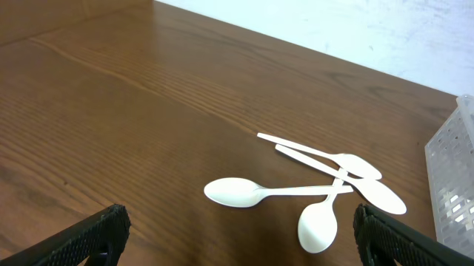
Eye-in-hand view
how far is the white spoon at 235,192 away from the gripper tips
Answer: 16.0 cm.
How far do the arm's fingertips sit from the white basket at 448,148?
Answer: 33.2 cm.
Test item: indicate whether the handle at 316,191 is located left or right of the gripper.
Answer: Right.
